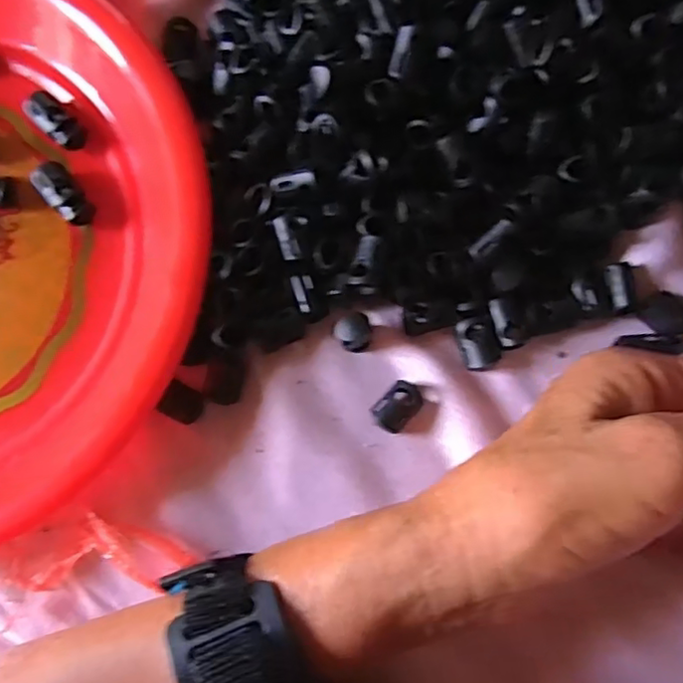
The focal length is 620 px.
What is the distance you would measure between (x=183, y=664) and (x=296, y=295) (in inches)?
5.54

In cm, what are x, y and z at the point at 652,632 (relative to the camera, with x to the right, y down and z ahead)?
(11.3, 10.6, 21.8)

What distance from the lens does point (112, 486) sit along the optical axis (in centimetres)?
22.9

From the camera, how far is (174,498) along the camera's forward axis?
0.233 m

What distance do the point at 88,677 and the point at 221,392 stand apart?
0.113 metres

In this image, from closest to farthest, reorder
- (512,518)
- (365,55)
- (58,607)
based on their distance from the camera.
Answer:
(512,518) → (58,607) → (365,55)

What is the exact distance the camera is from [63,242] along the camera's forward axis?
0.862 feet

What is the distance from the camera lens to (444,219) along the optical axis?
0.246m

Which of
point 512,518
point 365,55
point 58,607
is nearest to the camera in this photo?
point 512,518

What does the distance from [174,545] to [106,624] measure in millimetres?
44

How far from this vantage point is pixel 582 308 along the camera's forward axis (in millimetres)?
248

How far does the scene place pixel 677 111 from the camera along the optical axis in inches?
9.71

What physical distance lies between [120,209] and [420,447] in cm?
16.0

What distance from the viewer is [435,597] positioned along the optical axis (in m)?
0.166

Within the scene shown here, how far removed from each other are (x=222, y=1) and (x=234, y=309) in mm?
142

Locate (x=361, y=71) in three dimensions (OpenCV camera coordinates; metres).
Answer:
(0.007, -0.100, 0.248)

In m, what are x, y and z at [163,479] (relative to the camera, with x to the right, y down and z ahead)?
(-0.070, 0.055, 0.236)

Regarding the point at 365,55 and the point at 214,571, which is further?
the point at 365,55

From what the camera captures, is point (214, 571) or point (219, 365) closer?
point (214, 571)

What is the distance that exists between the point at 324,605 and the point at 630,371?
11.6 cm

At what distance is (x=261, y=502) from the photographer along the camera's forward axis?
23.6cm

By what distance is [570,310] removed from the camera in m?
0.247

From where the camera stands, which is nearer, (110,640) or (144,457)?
(110,640)
